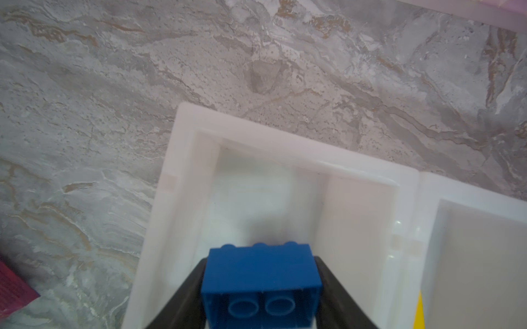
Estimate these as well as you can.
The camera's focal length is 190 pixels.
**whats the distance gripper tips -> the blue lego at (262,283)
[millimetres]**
approx. 28 mm

